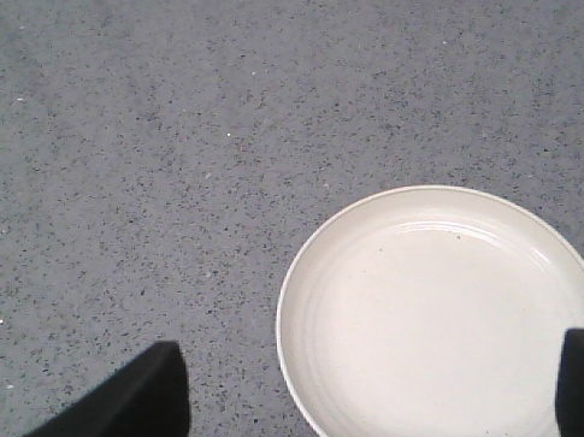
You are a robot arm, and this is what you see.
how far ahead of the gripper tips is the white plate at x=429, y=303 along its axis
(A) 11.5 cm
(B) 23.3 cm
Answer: B
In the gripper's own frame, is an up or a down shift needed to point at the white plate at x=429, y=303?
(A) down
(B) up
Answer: A
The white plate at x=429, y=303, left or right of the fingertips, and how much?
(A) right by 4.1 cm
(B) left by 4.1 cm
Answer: A
